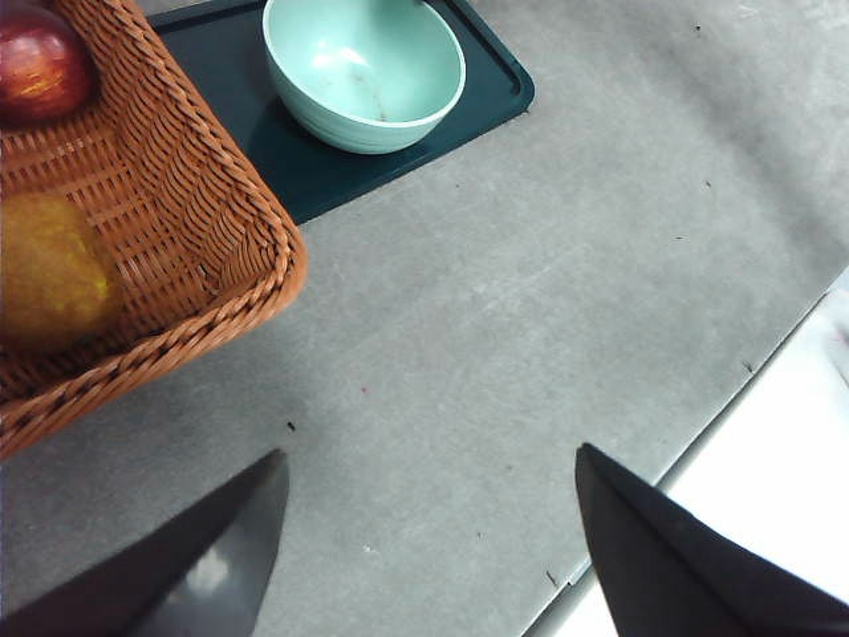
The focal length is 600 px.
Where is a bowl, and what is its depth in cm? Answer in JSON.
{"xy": [369, 72], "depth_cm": 41.6}
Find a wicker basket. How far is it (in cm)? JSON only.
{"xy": [207, 251], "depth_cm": 31.0}
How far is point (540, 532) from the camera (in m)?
0.330
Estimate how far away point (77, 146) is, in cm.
31.9
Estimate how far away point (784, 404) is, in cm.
42.8
